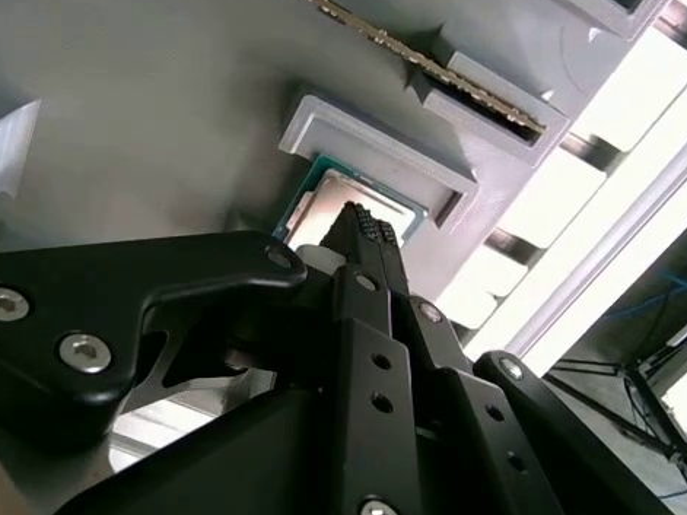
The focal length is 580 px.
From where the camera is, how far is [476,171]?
7.09 inches

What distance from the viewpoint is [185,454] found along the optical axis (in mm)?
69

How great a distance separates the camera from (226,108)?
0.17 m

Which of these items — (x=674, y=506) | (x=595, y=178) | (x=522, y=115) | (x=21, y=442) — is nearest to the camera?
(x=21, y=442)

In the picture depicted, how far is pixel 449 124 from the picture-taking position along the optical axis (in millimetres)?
172

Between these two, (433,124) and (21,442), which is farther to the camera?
(433,124)

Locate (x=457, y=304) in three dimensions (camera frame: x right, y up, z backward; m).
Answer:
(0.042, -0.017, -0.214)

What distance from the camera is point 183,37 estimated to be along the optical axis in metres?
0.16

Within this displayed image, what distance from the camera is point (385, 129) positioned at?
167mm

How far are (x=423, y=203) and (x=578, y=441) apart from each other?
0.294 feet

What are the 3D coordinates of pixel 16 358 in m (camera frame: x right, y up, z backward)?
(-0.038, -0.012, -0.065)

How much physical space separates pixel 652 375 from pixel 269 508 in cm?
138.7

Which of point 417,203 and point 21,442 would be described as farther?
point 417,203

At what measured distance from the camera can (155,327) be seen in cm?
9.1

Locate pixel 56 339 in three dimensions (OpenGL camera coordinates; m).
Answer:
(-0.036, -0.010, -0.070)

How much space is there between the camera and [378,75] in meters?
0.17

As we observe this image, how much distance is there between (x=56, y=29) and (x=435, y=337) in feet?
0.43

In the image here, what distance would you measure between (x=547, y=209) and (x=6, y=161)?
0.17m

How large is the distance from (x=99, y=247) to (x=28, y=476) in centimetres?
3.8

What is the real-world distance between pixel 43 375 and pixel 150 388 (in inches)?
1.35

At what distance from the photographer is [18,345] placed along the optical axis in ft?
0.22

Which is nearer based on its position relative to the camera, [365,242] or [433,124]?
[365,242]

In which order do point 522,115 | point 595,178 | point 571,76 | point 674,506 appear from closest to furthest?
point 522,115, point 571,76, point 595,178, point 674,506
